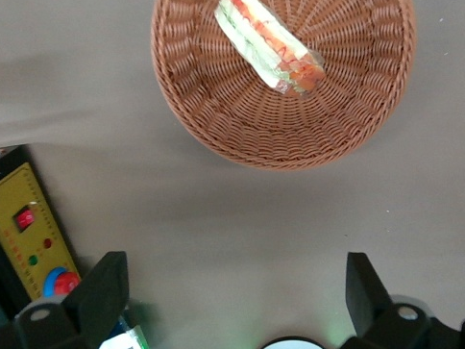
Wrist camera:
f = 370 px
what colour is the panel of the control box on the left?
the panel is yellow.
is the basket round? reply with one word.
yes
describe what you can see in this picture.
a wrapped sandwich sits in a brown woven basket on a grey surface, with a control box at the left and black gripper fingers along the bottom.
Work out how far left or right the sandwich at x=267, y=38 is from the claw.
1.3 centimetres to the right
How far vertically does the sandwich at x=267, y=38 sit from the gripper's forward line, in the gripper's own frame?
11.5 centimetres up
